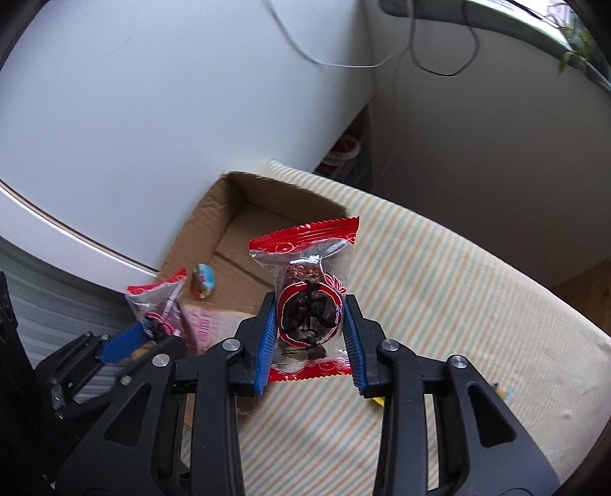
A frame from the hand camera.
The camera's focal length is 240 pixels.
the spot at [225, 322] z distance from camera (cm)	20.0
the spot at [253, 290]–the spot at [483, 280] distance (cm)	24.8
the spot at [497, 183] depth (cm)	46.3
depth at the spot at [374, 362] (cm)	7.0
